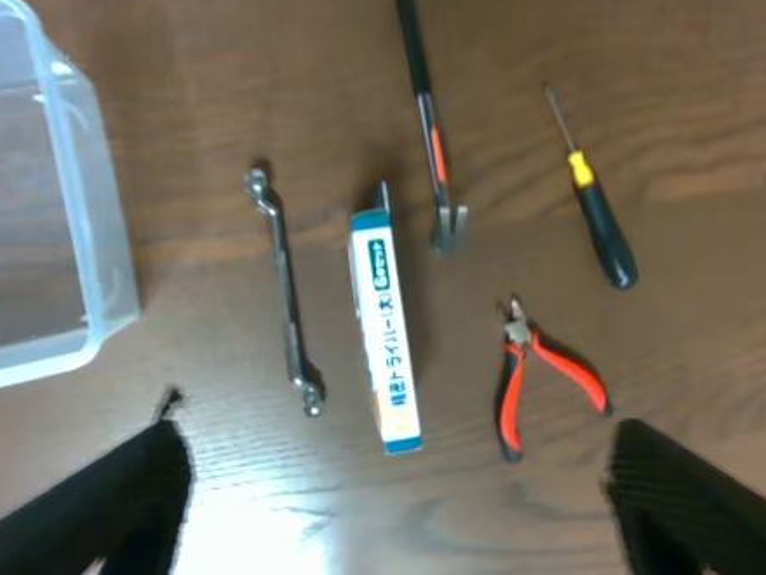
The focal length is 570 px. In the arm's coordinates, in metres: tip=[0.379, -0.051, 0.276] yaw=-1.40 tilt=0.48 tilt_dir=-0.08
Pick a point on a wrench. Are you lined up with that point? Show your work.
Wrench: pixel (284, 288)
Spot straight below the gripper: (341, 326)
Offset right in the image ≈ -0.038 m
Offset up in the image ≈ 0.026 m
Image right, in the arm's axes = (cos(yaw), sin(yaw)) = (cos(-1.40), sin(-1.40)) = (0.170, -0.985)
Image up, in the arm's axes = (-sin(yaw), cos(yaw)) = (0.985, 0.170)
Move = offset right * image right + offset up * image up = -0.038 * (0.170, -0.985) + 0.026 * (0.985, 0.170) = (0.019, 0.042) m
Goal = tip + move = (0.379, -0.051) + (0.019, 0.042) = (0.398, -0.009) m
Length of the move = sqrt(0.019^2 + 0.042^2) = 0.046 m
Lined up (within 0.02 m)? 0.046 >= 0.02, so no
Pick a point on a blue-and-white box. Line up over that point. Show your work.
Blue-and-white box: pixel (383, 324)
Spot straight below the gripper: (341, 326)
Offset right in the image ≈ 0.021 m
Offset up in the image ≈ 0.008 m
Image right, in the arm's axes = (cos(yaw), sin(yaw)) = (cos(-1.40), sin(-1.40)) = (0.170, -0.985)
Image up, in the arm's axes = (-sin(yaw), cos(yaw)) = (0.985, 0.170)
Move = offset right * image right + offset up * image up = 0.021 * (0.170, -0.985) + 0.008 * (0.985, 0.170) = (0.011, -0.019) m
Goal = tip + move = (0.379, -0.051) + (0.011, -0.019) = (0.390, -0.070) m
Length of the move = sqrt(0.011^2 + (-0.019)^2) = 0.022 m
Lined up to begin with (within 0.02 m)? 0.022 >= 0.02, so no
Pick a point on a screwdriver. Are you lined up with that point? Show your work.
Screwdriver: pixel (592, 209)
Spot straight below the gripper: (341, 326)
Offset right in the image ≈ 0.170 m
Offset up in the image ≈ 0.081 m
Image right, in the arm's axes = (cos(yaw), sin(yaw)) = (cos(-1.40), sin(-1.40)) = (0.170, -0.985)
Image up, in the arm's axes = (-sin(yaw), cos(yaw)) = (0.985, 0.170)
Move = offset right * image right + offset up * image up = 0.170 * (0.170, -0.985) + 0.081 * (0.985, 0.170) = (0.109, -0.154) m
Goal = tip + move = (0.379, -0.051) + (0.109, -0.154) = (0.488, -0.205) m
Length of the move = sqrt(0.109^2 + (-0.154)^2) = 0.189 m
Lined up (within 0.02 m)? 0.189 >= 0.02, so no
